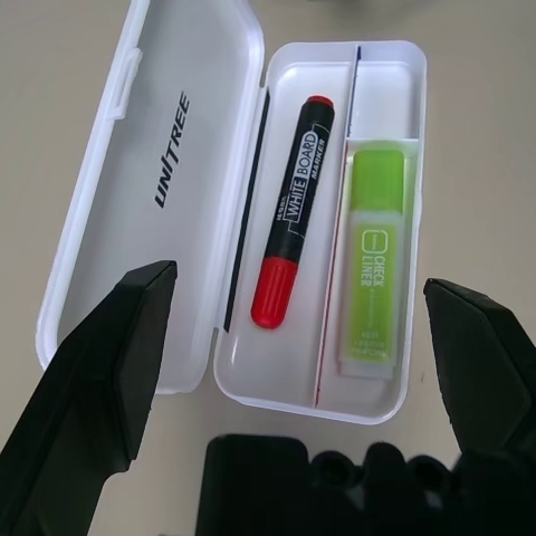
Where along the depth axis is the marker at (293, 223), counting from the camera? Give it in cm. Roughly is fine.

22 centimetres.

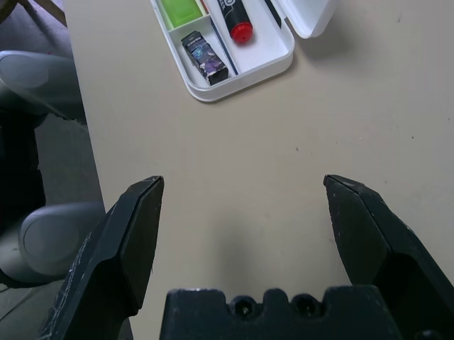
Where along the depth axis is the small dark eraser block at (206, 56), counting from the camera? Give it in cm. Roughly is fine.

21 centimetres.

